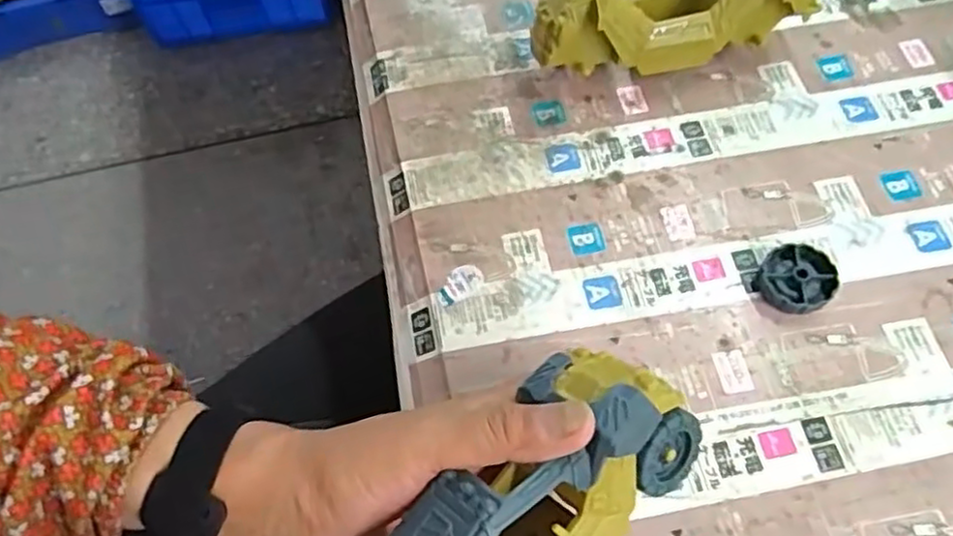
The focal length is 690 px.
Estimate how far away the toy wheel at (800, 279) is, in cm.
37.6
